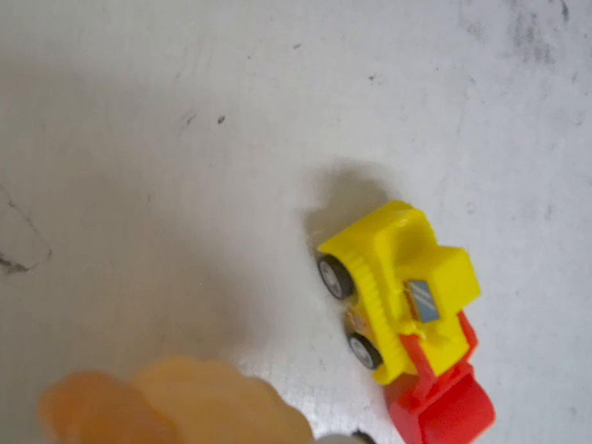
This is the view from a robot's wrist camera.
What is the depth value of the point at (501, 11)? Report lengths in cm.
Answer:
15.5 cm.
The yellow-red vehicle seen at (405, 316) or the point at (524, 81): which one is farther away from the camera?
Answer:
The point at (524, 81).
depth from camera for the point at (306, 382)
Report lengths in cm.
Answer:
13.3 cm.
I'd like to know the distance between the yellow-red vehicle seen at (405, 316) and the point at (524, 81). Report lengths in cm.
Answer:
9.1 cm.
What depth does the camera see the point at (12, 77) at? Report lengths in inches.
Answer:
3.7 in.
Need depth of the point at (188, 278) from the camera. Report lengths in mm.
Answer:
116 mm.
